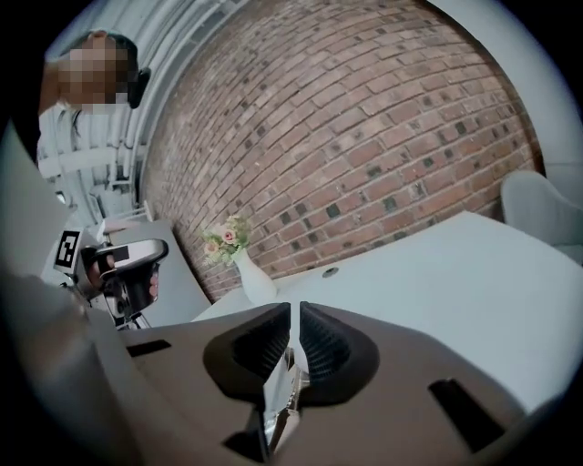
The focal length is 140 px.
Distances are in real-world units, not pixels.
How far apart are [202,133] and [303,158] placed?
0.68 m

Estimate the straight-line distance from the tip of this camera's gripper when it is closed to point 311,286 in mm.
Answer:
346

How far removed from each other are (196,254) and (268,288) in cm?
90.8

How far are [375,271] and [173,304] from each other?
1281 millimetres

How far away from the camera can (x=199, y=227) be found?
865 millimetres

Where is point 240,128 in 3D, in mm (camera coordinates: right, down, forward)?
(-234, -478, 519)

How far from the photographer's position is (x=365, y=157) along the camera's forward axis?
0.38 metres

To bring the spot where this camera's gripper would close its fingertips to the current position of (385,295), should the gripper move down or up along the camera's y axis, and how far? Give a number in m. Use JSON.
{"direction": "down", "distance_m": 0.076}

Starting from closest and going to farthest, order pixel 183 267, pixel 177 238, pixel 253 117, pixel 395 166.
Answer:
pixel 395 166 < pixel 253 117 < pixel 183 267 < pixel 177 238

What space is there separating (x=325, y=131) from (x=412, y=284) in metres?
0.50

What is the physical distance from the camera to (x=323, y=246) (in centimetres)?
52.4

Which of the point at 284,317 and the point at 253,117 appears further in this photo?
the point at 253,117

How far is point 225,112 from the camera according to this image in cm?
52.5

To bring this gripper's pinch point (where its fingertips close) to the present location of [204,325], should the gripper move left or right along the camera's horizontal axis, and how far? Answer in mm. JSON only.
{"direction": "left", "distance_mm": 41}

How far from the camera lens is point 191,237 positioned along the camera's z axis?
0.96m

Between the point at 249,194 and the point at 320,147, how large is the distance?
0.36 meters

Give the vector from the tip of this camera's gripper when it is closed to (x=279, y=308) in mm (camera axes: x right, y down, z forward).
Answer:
(-3, 4, -12)

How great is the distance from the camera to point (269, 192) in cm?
55.6

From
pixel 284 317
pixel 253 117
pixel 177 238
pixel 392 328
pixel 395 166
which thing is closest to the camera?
pixel 392 328

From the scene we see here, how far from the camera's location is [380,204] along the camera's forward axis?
0.40 m

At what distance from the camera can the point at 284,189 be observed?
20.64 inches

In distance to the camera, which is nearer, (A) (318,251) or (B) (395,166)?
(B) (395,166)

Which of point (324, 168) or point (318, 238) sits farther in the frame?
point (318, 238)

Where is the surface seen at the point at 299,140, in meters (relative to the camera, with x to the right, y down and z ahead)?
(0.026, -0.337, 0.445)

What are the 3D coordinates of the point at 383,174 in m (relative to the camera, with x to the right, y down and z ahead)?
(0.289, -0.187, 0.371)

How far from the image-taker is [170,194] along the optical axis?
0.97 m

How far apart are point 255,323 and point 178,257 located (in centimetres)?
130.3
